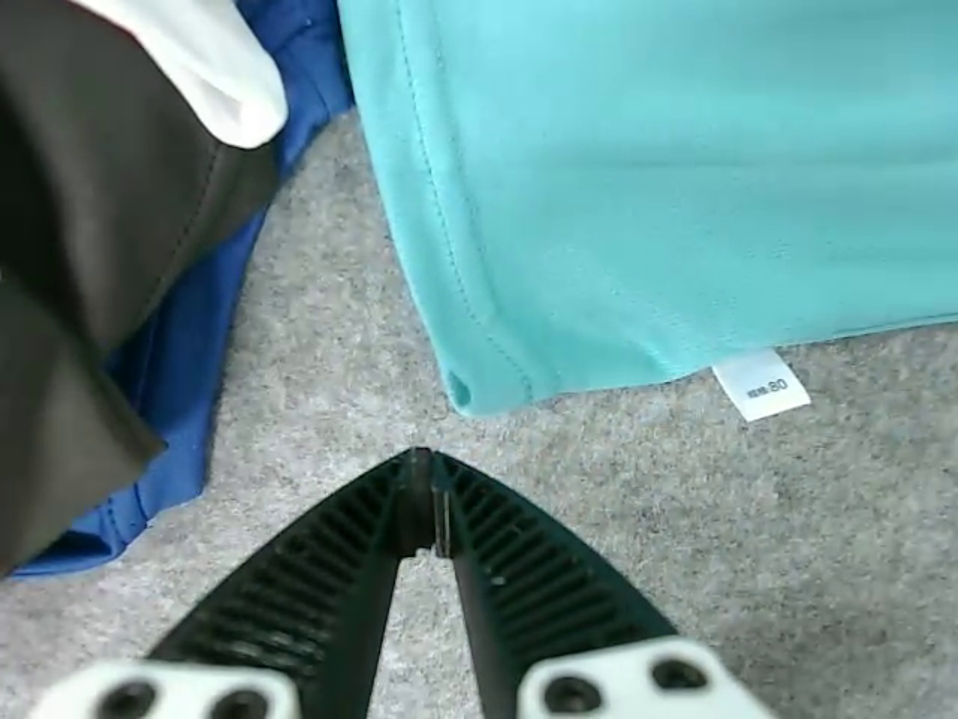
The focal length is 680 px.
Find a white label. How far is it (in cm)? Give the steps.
Position in the image: (762, 387)
Opposite edges: (727, 395), (794, 373)
Apparent size = √((794 - 727)² + (395 - 373)²) = 71 px
True size ≈ 1.7 cm
Depth = focal length × true size / apparent size = 680 × 1.7 / 71 = 16.3 cm
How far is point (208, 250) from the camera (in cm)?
14.3
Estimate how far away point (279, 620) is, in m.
0.086
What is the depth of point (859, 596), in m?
0.194
